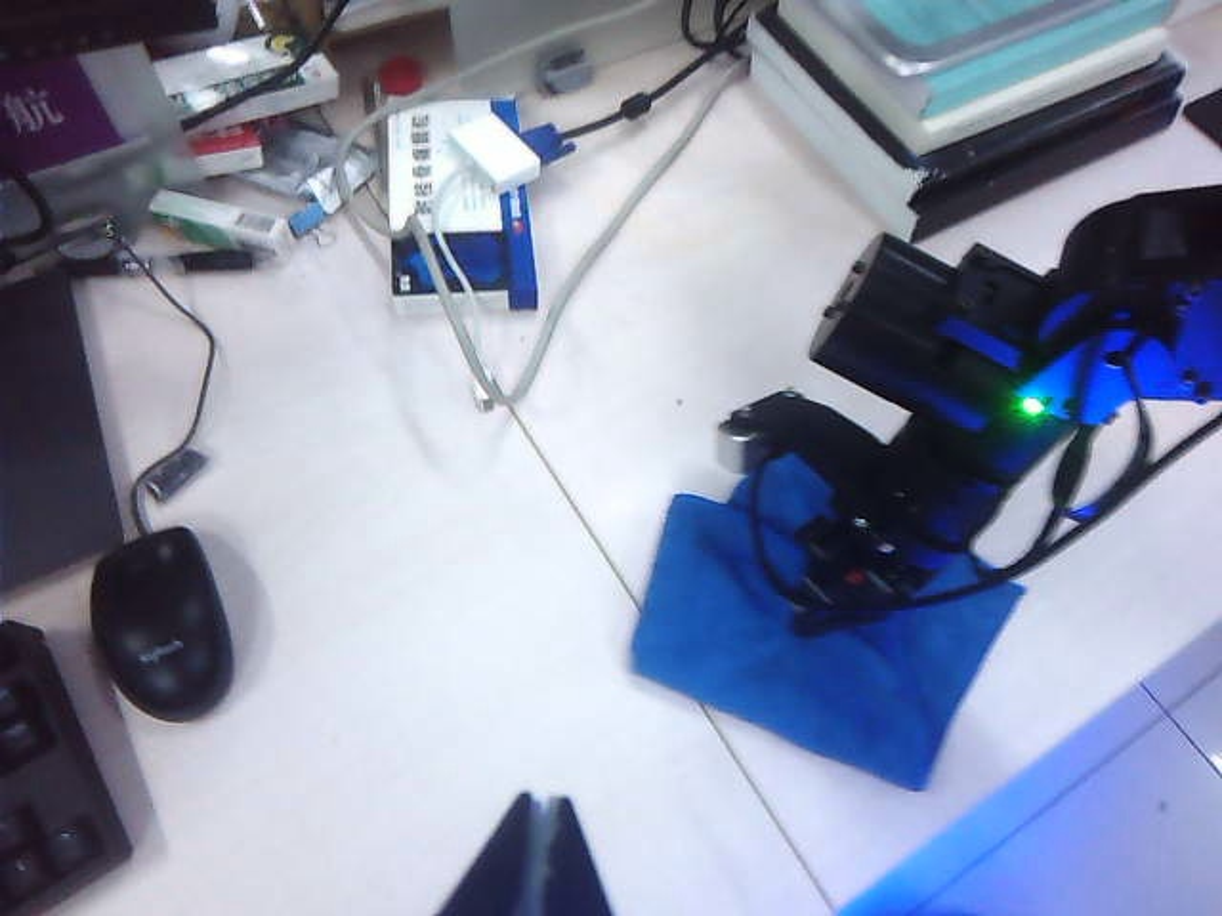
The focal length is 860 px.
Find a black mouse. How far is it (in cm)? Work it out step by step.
Pixel: (159, 615)
Endpoints: (132, 543), (191, 719)
Size in pixels = sqrt((191 - 132)^2 + (719 - 543)^2) = 186 px
Physical size: about 10.4 cm
Depth = focal length * physical size / size in pixels = 860 * 10.4 / 186 = 48.1 cm
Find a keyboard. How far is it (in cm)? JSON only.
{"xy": [62, 829], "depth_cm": 40.6}
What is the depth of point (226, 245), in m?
0.600
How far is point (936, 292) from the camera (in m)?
0.342
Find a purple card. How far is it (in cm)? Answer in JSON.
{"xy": [52, 115], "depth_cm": 51.5}
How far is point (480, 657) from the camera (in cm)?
48.5
